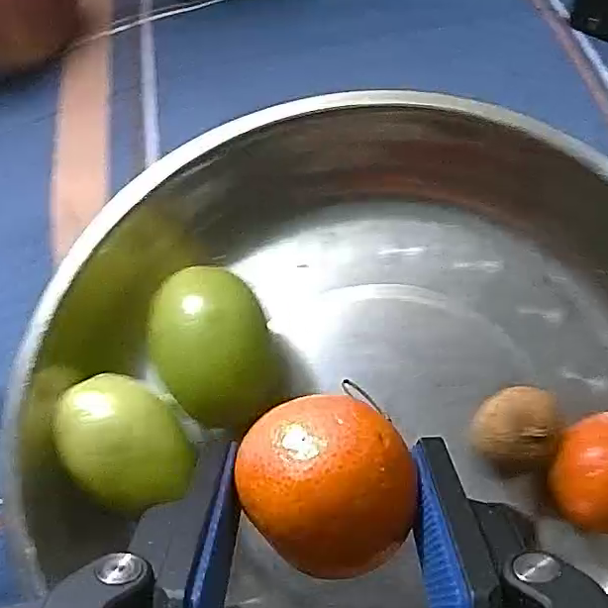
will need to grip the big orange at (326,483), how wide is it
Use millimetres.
~30 millimetres
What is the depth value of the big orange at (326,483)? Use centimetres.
~9.6 centimetres
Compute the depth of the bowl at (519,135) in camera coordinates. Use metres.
~0.187 metres
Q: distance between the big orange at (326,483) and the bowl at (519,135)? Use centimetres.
~14.0 centimetres
